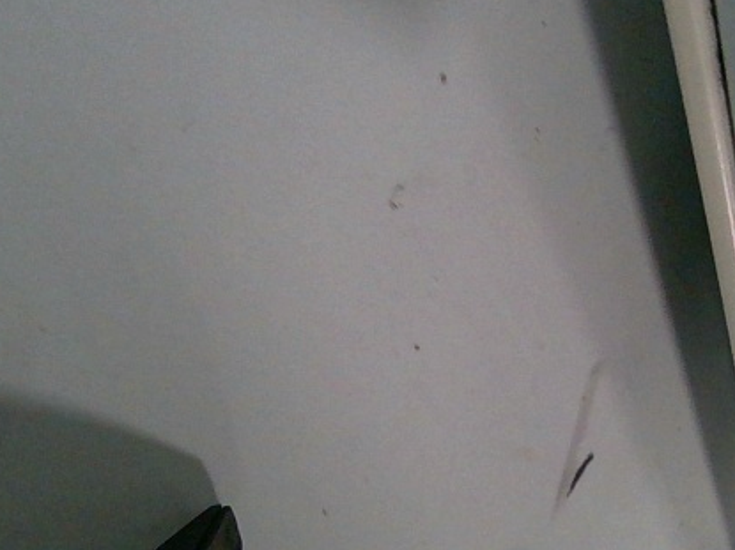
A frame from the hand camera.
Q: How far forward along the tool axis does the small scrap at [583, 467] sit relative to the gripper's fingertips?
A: 7.2 cm
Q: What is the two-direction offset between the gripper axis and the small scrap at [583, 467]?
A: right by 2.8 cm, then down by 4.9 cm
